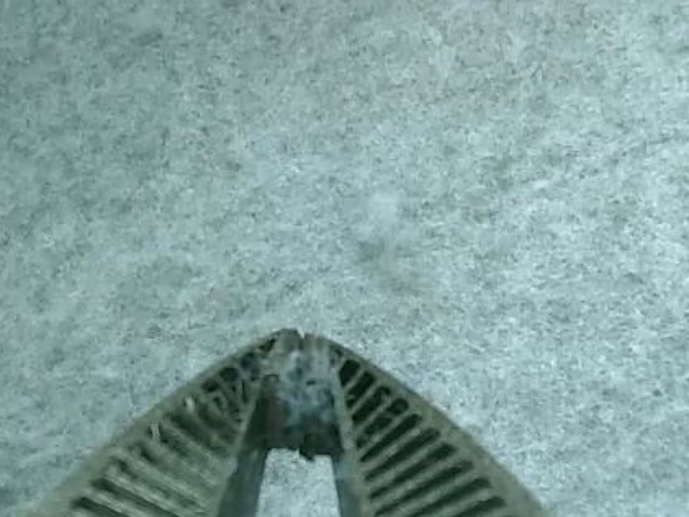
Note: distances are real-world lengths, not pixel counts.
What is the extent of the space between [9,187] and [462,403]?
0.142 m

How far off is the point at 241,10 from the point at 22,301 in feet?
0.362

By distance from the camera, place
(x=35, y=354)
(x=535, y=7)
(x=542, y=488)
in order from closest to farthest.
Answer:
(x=542, y=488)
(x=35, y=354)
(x=535, y=7)

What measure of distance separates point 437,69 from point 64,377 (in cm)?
13.6

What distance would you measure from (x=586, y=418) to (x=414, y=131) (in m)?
0.090

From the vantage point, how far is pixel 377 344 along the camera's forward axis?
0.627 feet

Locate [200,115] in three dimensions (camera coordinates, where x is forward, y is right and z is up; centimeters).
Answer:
(22.0, -4.3, 4.3)

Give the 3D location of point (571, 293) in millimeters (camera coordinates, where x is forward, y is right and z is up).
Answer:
(191, 59, -9)

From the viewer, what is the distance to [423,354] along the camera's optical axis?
0.621 feet

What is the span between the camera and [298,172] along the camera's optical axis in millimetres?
210

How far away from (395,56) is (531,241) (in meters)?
0.071

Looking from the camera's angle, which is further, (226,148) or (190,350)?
(226,148)

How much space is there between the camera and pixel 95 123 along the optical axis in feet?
0.726

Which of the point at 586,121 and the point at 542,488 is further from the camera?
the point at 586,121

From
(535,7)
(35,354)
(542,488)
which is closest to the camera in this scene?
(542,488)

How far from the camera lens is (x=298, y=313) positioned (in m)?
0.196

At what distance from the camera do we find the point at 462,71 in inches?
8.60

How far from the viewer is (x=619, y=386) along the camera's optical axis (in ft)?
0.597

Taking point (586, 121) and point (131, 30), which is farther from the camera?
point (131, 30)

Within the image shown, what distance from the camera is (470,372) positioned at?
0.611ft

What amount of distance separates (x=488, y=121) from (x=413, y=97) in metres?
0.023

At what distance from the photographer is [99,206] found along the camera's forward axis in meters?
0.211

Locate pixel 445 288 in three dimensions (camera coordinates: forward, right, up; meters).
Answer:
(0.195, 0.027, -0.008)
